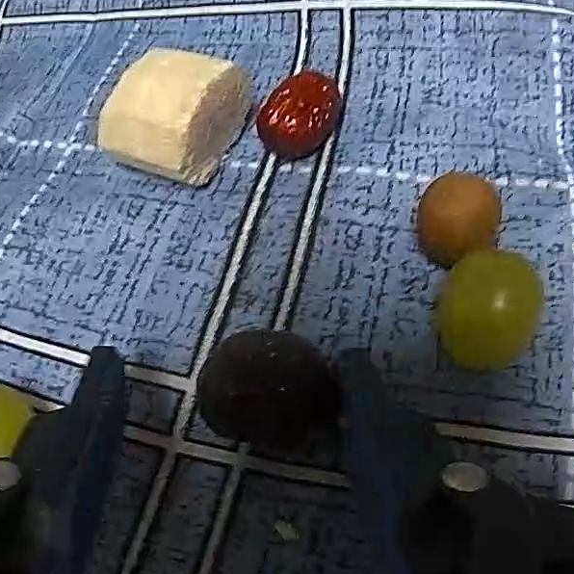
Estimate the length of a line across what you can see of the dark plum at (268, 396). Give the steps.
Actual size ≈ 2.5 cm
Edges: (255, 447), (285, 330)
Apparent size = sqrt((285 - 255)^2 + (447 - 330)^2) = 121 px
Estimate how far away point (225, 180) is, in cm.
17.3
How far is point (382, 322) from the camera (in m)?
0.133
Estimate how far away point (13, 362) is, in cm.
14.5
